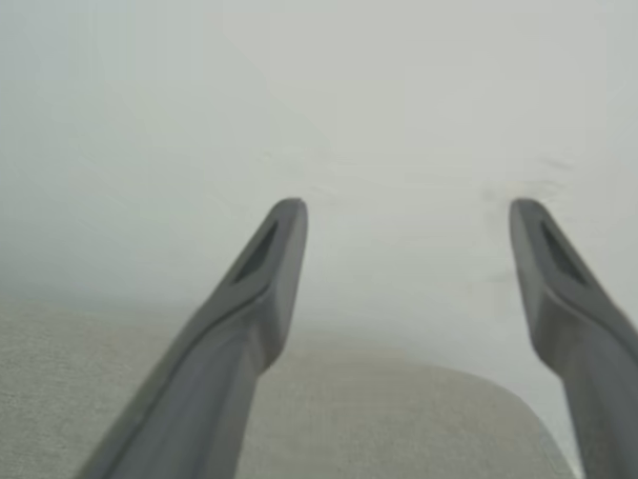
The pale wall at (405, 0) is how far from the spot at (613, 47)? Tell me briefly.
It's about 20.7 centimetres.

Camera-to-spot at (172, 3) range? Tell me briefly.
45.8 centimetres or so.

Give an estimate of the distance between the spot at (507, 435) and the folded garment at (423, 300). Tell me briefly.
I can't spot any folded garment.

